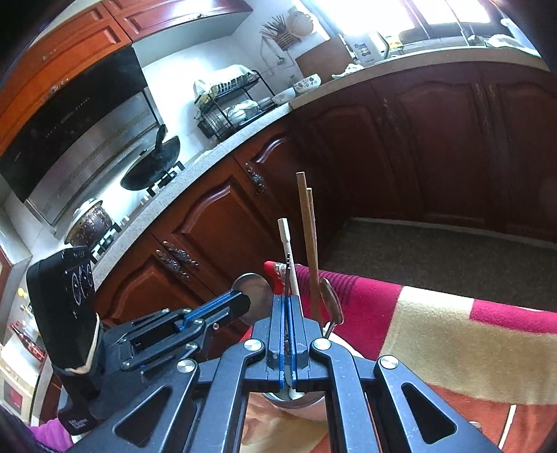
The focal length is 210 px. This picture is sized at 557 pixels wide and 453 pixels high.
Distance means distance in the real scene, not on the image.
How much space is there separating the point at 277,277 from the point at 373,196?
0.78 metres

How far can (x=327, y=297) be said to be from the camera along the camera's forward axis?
0.483ft

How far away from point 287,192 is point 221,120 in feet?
2.10

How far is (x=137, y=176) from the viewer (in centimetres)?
68.0

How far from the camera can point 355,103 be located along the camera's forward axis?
0.65 metres

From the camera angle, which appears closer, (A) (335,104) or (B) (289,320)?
(B) (289,320)

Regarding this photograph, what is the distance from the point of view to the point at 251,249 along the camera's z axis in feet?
2.75

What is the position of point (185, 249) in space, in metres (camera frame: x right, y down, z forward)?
(-0.320, 0.009, 0.673)

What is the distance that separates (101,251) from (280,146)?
899 millimetres

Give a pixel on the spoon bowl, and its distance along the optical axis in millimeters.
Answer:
[256, 296], 183 millimeters

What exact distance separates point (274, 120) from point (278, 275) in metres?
0.70

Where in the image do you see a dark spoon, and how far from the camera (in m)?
(331, 300), 0.146 m

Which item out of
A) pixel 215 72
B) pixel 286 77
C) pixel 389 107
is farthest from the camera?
pixel 286 77

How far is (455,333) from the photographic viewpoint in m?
0.16

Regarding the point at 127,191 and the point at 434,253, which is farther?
the point at 127,191

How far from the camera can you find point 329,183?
3.541ft

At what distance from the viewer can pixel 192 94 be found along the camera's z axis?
3.377 feet

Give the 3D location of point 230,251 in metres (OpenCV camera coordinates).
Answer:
(-0.183, 0.017, 0.783)

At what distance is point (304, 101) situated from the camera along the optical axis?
767 millimetres
